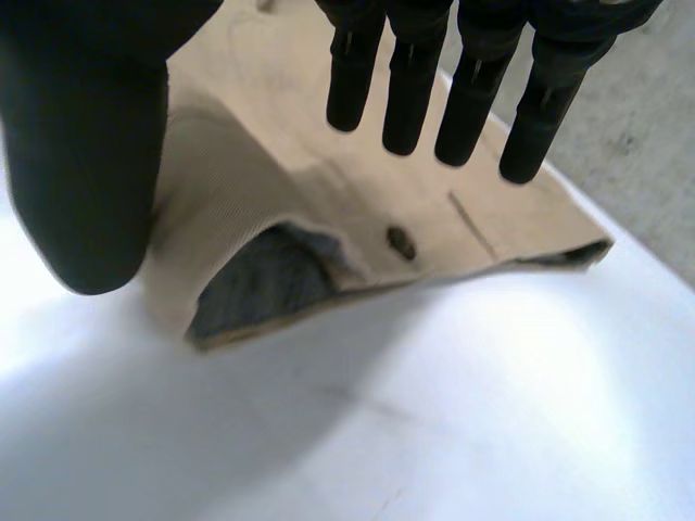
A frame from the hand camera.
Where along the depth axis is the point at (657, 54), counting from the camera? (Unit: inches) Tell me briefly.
From where the picture was taken, the point at (657, 54) is about 18.3 inches away.
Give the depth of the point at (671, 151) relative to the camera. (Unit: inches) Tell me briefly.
The point at (671, 151) lies at roughly 18.8 inches from the camera.
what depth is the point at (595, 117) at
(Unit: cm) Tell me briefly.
The camera is separated from the point at (595, 117) by 51.5 centimetres.
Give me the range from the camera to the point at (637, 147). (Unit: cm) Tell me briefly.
The distance between the lens and the point at (637, 147) is 49.6 centimetres.
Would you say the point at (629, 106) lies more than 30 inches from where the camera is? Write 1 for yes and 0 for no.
0
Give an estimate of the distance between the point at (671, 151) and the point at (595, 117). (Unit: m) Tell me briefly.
Between the point at (671, 151) and the point at (595, 117), the distance is 0.089 metres.
